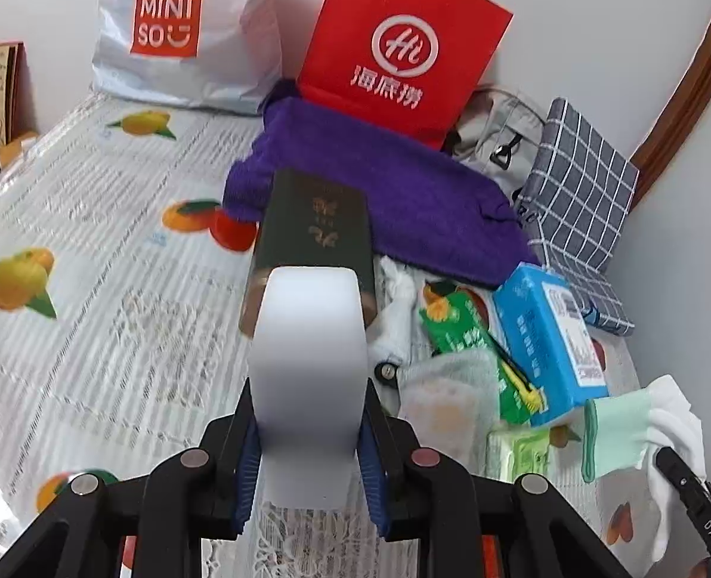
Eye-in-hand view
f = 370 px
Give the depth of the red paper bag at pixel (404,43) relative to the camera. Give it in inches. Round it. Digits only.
15
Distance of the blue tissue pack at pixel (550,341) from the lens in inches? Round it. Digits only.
12
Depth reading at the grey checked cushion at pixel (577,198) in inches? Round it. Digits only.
19
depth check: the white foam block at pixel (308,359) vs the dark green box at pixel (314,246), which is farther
dark green box
